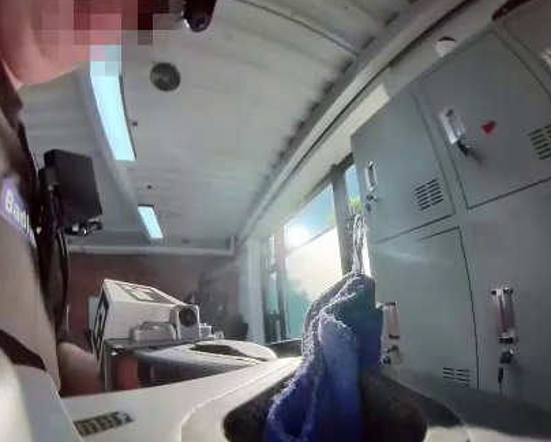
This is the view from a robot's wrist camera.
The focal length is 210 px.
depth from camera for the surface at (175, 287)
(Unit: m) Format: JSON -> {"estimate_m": 3.68}
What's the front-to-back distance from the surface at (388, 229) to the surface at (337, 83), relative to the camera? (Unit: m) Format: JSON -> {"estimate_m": 0.97}
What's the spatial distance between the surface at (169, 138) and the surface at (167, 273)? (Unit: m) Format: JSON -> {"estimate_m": 2.63}
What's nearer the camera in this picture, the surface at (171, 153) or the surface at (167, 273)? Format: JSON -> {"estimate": "surface at (171, 153)"}
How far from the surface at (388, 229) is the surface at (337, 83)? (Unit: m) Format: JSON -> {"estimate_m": 1.48}
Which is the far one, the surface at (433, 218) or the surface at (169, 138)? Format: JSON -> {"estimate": "surface at (169, 138)"}
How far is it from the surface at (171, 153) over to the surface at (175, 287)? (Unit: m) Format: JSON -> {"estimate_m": 2.52}
